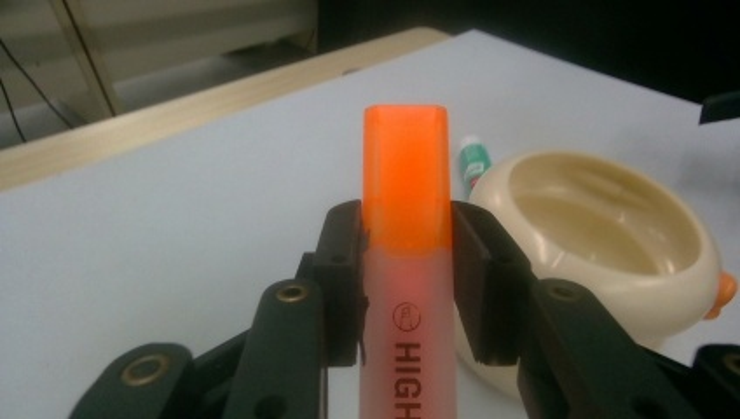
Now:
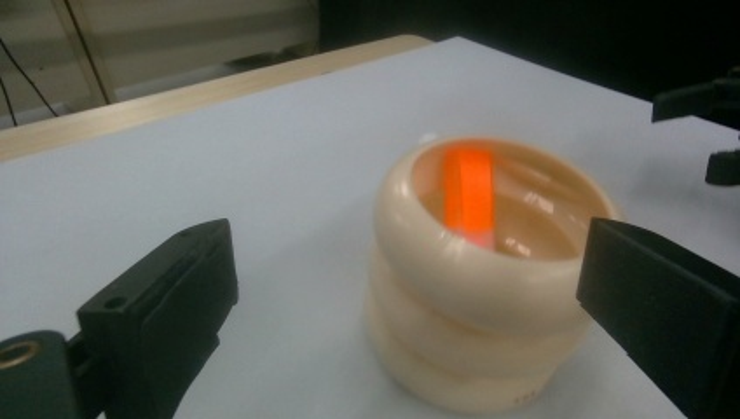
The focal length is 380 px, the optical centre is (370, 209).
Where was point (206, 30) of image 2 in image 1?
[204, 21]
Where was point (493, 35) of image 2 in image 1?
[498, 25]
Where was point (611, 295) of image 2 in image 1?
on the gripper
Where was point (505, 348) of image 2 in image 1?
hidden
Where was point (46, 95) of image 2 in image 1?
[45, 91]
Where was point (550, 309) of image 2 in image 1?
[655, 319]
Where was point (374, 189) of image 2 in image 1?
hidden
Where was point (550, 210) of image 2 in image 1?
[621, 219]
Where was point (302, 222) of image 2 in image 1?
hidden
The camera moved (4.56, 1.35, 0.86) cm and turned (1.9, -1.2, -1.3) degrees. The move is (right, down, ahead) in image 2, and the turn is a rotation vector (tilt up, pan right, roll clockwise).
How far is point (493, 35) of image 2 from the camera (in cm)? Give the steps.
Match in image 1: (498, 25)
Lens distortion: small
Corrected for the turn = (498, 25) rotated by (-1.9, 1.2, 1.3) degrees = (509, 42)
Disparity in x = 509 - 493 = 16 px
Pixels from centre = 509 - 370 = 139 px
Depth = (focal length * move right - pixels from centre * move ahead) / disparity = (380 * 4.56 - 139 * 0.86) / 16 = (1732.8 - 119.54) / 16 = 1613.26 / 16 = 100.8 cm
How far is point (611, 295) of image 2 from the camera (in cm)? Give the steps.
Match in image 1: it moves with the camera, so can't triangulate
Estimated depth ≈ 8.1 cm
